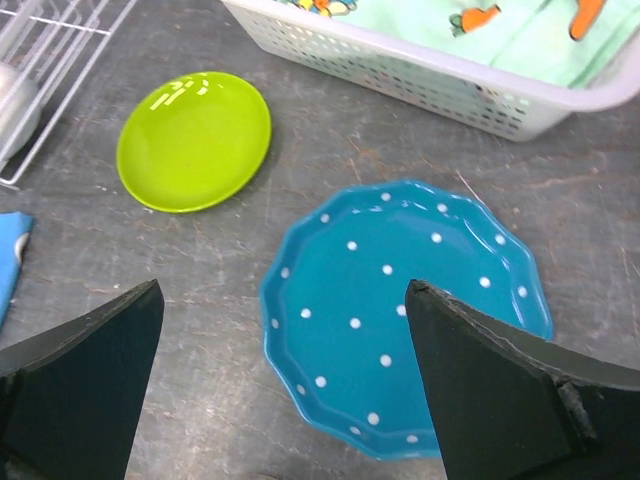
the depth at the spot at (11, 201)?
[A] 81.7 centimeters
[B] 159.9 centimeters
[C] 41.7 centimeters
[C] 41.7 centimeters
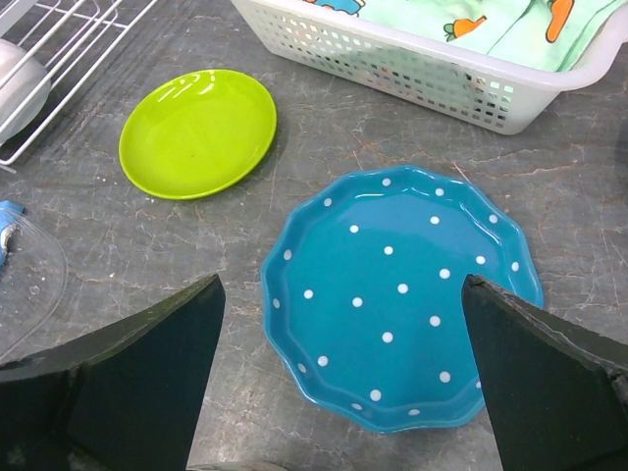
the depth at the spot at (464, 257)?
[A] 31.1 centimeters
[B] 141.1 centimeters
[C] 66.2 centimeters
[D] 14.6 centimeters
[A] 31.1 centimeters
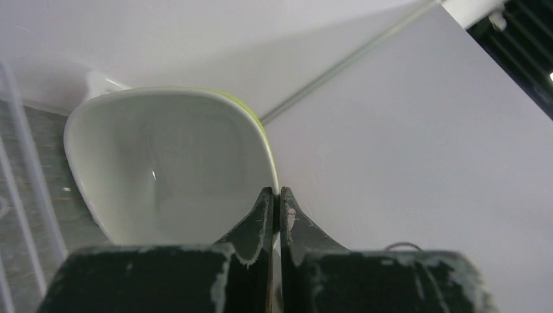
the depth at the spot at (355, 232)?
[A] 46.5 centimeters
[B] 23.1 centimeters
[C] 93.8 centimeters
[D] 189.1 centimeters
[C] 93.8 centimeters
